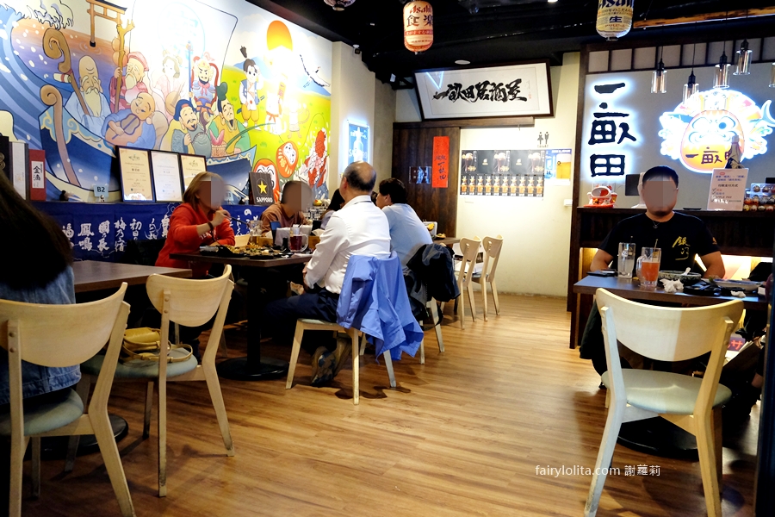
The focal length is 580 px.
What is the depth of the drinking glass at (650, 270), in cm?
251.8
